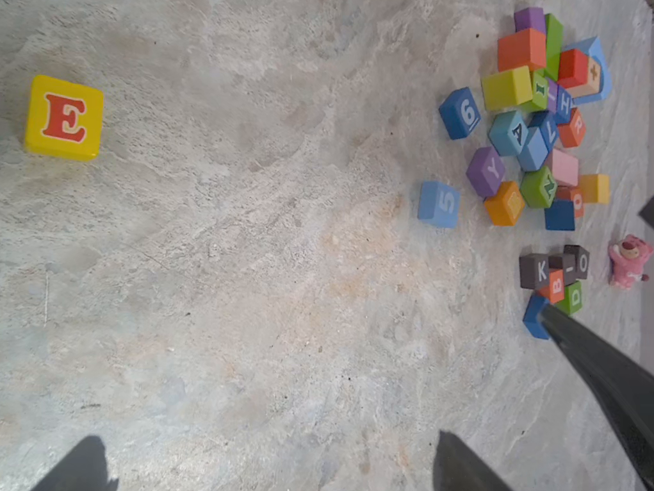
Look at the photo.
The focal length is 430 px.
How far forward is the block at <512, 131>, measured from the fingertips along where the gripper points? Tell me briefly. Answer: Estimated 31.6 cm.
teleop check: sideways distance from claw to the block at <512, 131>? Tell me briefly. Answer: Close to 21.8 cm to the right.
